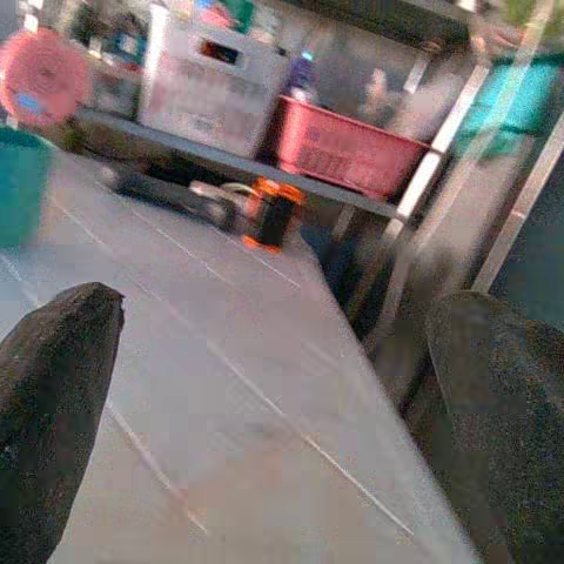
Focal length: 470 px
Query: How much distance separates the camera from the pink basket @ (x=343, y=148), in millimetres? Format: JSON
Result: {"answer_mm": 868}
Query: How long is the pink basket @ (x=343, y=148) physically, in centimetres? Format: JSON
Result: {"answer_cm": 26.3}
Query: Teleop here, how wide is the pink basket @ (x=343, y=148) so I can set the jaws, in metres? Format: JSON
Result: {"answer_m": 0.119}
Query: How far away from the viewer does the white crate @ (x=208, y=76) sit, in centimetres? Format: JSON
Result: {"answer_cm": 81.8}
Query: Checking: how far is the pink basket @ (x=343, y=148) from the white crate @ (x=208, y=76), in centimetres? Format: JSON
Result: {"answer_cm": 27.4}
